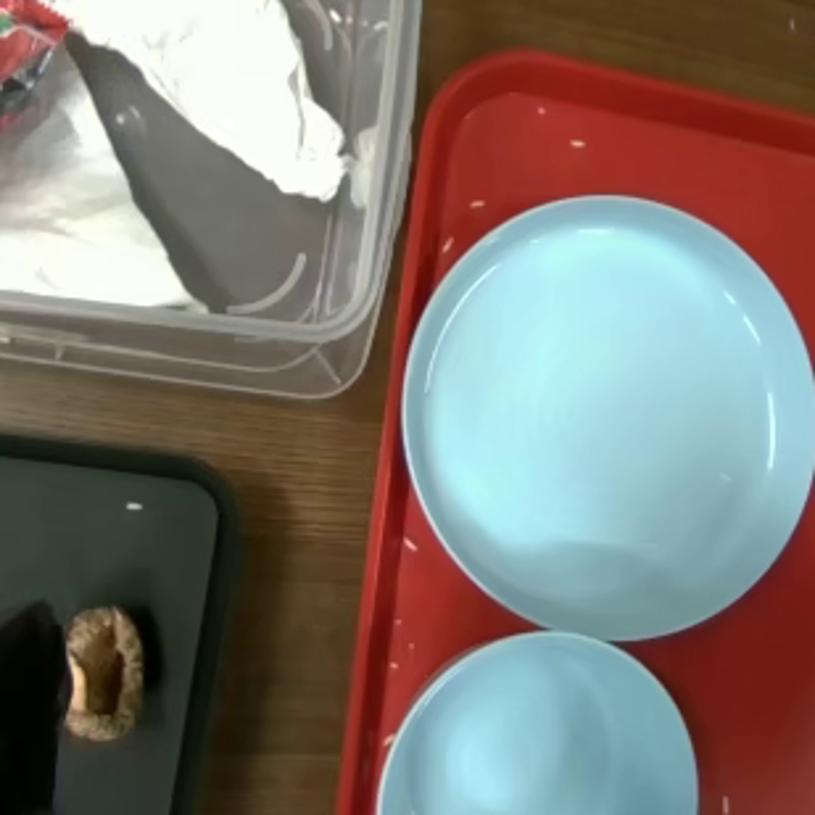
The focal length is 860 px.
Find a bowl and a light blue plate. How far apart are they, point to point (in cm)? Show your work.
Bowl: at (544, 731), depth ~ 34.3 cm
Light blue plate: at (607, 407), depth ~ 37.4 cm
Difference in the image plane ~ 13.1 cm
Depth difference = 37.4 - 34.3 = 3.1 cm
Distance = sqrt(difference in the image plane**2 + depth difference**2) = sqrt(13.1**2 + 3.1**2) = 13.5 cm
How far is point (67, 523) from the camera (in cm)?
31.8
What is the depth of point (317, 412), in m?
0.349
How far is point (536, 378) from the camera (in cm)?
36.7
